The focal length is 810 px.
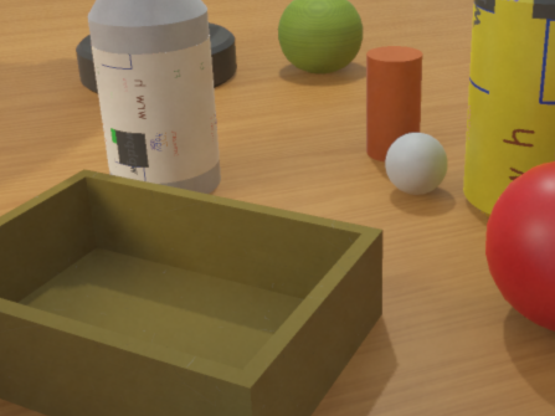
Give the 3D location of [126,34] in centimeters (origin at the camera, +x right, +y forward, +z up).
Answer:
(-8.3, 44.4, 9.5)

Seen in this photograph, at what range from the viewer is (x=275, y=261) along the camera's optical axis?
38.7 centimetres

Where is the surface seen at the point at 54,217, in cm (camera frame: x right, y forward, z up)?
(-11.0, 40.9, -0.5)

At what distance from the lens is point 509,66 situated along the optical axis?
0.406 metres

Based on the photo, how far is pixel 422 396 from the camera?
32.6 centimetres

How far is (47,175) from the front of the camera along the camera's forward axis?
1.768 ft

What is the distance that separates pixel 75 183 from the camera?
16.45 inches

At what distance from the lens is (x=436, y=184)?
18.70 inches

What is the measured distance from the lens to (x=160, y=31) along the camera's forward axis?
0.445 m

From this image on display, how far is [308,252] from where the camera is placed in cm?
37.5

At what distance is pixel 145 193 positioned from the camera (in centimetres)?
40.8
